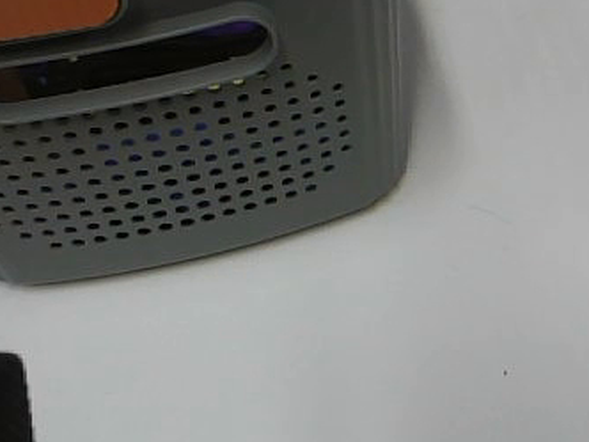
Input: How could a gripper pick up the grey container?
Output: grip it by the slot handle
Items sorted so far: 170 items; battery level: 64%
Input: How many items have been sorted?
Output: 170 items have been sorted so far.
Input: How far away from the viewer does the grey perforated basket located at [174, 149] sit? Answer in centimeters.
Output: approximately 38.0 centimeters
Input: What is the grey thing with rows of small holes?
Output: a plastic basket
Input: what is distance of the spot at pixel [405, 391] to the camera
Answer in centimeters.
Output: approximately 38.8 centimeters
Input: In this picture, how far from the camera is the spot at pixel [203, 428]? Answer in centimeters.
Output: approximately 39.4 centimeters
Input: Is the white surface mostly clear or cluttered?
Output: mostly clear
